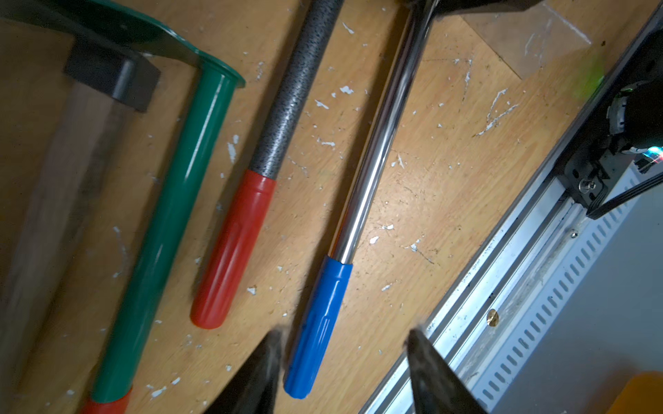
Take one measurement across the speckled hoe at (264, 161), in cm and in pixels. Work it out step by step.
Real size ≈ 2.0 cm
Edges: (252, 156), (280, 167)
Size in the image = sqrt((280 - 252)^2 + (167 - 156)^2) = 30 px
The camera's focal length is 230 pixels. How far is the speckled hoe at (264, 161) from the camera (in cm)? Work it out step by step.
Distance = focal length * real size / size in the image = 230 * 2.0 / 30 = 15.3 cm
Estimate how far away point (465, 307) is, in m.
0.243
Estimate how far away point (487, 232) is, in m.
0.243
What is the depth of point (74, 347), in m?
0.171
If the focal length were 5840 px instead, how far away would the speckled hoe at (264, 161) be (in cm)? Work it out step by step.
Distance = focal length * real size / size in the image = 5840 * 2.0 / 30 = 389.3 cm
